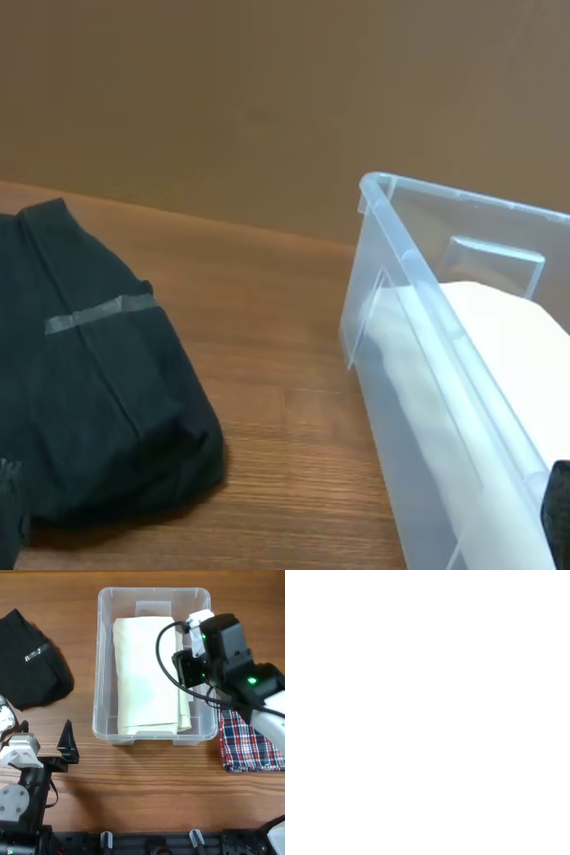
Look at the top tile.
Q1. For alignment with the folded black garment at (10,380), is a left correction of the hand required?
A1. yes

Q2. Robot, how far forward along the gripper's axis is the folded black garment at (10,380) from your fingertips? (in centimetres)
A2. 16.1 centimetres

